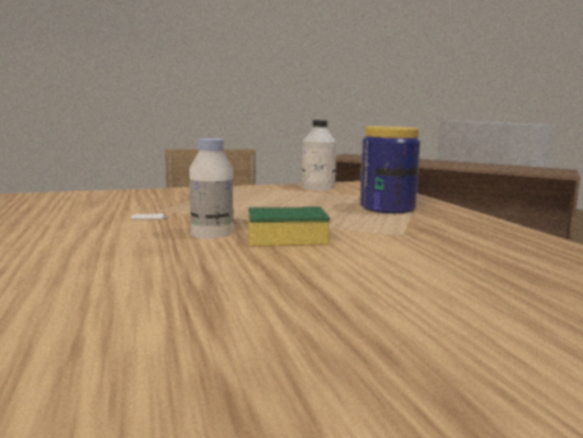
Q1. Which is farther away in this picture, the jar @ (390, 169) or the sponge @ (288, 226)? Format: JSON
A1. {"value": "jar"}

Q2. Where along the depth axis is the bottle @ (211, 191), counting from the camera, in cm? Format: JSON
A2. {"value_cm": 54.1}

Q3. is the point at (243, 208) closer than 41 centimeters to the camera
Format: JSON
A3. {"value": false}

